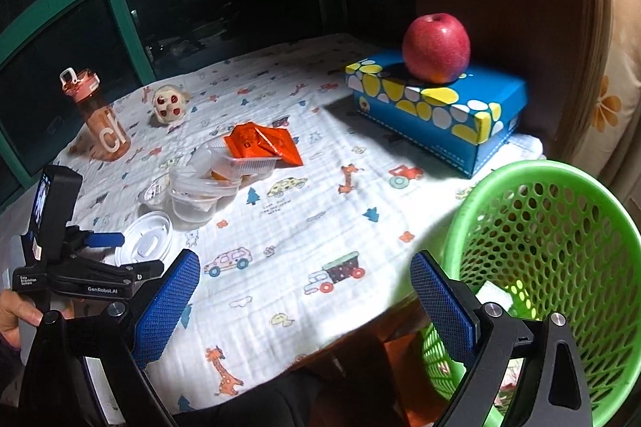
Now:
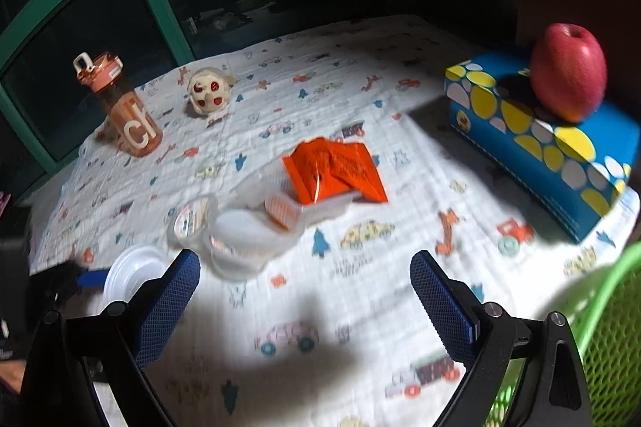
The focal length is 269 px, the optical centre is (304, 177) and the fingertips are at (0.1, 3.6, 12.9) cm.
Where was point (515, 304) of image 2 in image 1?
[407, 220]
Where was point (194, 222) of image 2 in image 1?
[159, 191]
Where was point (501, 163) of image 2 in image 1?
[395, 129]
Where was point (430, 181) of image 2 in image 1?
[337, 148]
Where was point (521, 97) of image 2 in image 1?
[400, 75]
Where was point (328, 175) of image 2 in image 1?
[255, 145]
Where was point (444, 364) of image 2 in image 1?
[350, 266]
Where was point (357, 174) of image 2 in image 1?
[278, 146]
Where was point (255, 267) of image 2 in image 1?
[203, 208]
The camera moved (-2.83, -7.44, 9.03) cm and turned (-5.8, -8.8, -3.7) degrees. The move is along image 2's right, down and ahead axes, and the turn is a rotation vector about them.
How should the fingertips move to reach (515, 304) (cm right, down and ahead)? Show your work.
In image 1: (407, 220)
Lens distortion: too large to triangulate
Depth by eye ≈ 14.4 cm
Right of the camera ≈ 16.6 cm
Down from the camera ≈ 10.1 cm
From the fingertips = (right, down, depth) − fingertips = (16.6, 10.1, 14.4) − (0.1, 3.6, 12.9) = (16.5, 6.5, 1.5) cm
Between the fingers? no
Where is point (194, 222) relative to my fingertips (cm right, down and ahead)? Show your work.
In image 1: (159, 191)
Lens distortion: large, but it mostly cancels out here
Without the rotation = (159, 191) rotated by (5.8, 8.8, 3.7) degrees = (209, 156)
Parallax in y = 156 − 222 = -66 px
Pixels from centre = 156 − 177 = -21 px
Depth = (focal length × move down − pixels from centre × move ahead) / parallax = (269 × (-7.44) − (-21) × 9.03) / (-66) = (-2001.36 − (-189.63)) / (-66) = -1811.73 / (-66) = 27.5 cm
Right of the camera ≈ -12.1 cm
Down from the camera ≈ 4.9 cm
From the fingertips = (right, down, depth) − fingertips = (-12.1, 4.9, 27.5) − (0.1, 3.6, 12.9) = (-12.2, 1.3, 14.6) cm
Between the fingers? no
